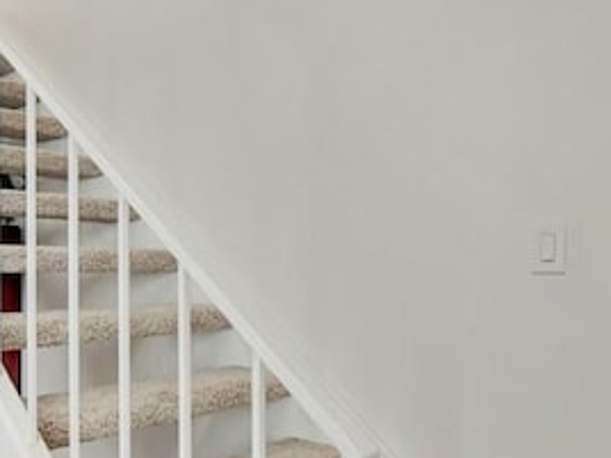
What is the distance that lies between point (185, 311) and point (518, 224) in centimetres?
85

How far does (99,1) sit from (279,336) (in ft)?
5.07

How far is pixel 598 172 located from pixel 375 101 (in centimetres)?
61

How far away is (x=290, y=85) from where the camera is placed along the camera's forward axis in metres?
2.04

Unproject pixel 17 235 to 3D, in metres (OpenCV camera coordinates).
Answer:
(-1.18, 0.03, 2.75)

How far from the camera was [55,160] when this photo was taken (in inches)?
99.2

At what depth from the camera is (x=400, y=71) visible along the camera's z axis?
71.5 inches

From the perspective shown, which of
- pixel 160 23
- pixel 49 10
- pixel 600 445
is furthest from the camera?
pixel 49 10

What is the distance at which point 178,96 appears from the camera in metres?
2.37

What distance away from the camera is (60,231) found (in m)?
2.51

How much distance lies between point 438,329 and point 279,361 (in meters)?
0.80

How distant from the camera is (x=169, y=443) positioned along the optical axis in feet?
7.52

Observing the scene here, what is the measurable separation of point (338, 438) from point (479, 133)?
3.25 ft

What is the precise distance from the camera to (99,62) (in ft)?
8.81

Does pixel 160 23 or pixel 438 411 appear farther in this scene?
pixel 160 23

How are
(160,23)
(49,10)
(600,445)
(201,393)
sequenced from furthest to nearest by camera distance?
(49,10) > (160,23) > (201,393) > (600,445)

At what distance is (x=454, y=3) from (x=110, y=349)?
1.64 metres

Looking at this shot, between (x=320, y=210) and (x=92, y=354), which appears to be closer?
(x=320, y=210)

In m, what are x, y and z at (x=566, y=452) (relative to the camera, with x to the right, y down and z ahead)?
(0.59, 0.51, 1.52)

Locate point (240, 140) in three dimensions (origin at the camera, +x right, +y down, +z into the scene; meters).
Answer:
(-0.21, -0.28, 2.17)

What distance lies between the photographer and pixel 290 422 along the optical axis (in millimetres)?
2034

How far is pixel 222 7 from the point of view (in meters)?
2.24
